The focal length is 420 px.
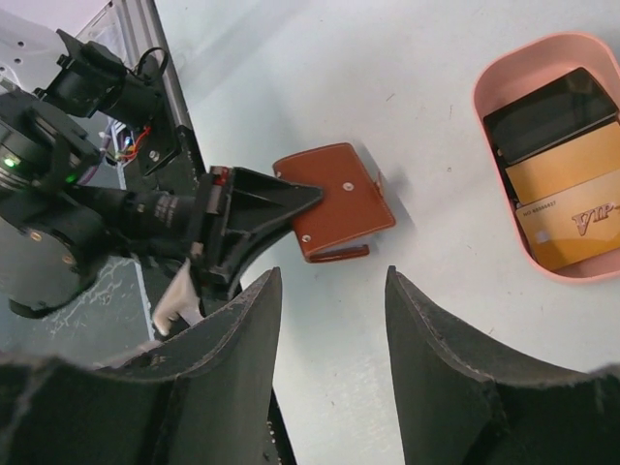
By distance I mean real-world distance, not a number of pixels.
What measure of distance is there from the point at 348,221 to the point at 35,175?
9.23 inches

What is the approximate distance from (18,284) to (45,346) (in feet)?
1.359

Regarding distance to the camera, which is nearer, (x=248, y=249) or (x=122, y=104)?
(x=248, y=249)

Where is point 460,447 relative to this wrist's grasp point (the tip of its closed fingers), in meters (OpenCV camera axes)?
(0.014, 0.015, -0.088)

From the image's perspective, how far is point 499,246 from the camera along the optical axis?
332 mm

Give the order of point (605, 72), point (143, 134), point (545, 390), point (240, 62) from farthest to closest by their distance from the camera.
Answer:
1. point (143, 134)
2. point (240, 62)
3. point (605, 72)
4. point (545, 390)

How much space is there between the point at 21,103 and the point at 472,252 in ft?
1.205

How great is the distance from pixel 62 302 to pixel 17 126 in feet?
0.417

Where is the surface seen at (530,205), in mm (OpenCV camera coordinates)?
(172, -21, 315)

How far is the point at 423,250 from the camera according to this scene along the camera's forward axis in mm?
365

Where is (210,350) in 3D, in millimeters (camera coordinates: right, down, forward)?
(-19, 23, 82)

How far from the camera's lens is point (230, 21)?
586 millimetres

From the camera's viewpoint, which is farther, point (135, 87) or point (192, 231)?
point (135, 87)

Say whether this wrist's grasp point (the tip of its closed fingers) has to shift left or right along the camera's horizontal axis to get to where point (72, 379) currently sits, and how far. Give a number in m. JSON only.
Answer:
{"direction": "left", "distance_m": 0.029}

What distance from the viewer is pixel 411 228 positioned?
0.376 m

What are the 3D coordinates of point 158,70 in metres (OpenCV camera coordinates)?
(-0.221, -0.238, 0.626)

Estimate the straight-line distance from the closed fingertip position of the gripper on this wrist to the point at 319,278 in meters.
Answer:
0.265

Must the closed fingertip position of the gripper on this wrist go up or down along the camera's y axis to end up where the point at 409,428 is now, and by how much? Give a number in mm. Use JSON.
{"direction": "down", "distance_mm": 32}

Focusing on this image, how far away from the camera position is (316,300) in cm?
40.9

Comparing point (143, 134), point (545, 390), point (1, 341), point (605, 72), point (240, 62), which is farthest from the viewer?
point (1, 341)

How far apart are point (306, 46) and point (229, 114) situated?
129mm

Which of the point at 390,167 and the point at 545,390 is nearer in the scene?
the point at 545,390

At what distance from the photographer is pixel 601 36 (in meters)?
0.329

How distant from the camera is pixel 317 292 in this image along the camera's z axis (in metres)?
0.411

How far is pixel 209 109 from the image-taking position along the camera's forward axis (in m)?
0.561

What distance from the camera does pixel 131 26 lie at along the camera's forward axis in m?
0.711

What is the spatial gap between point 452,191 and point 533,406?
1.122ft
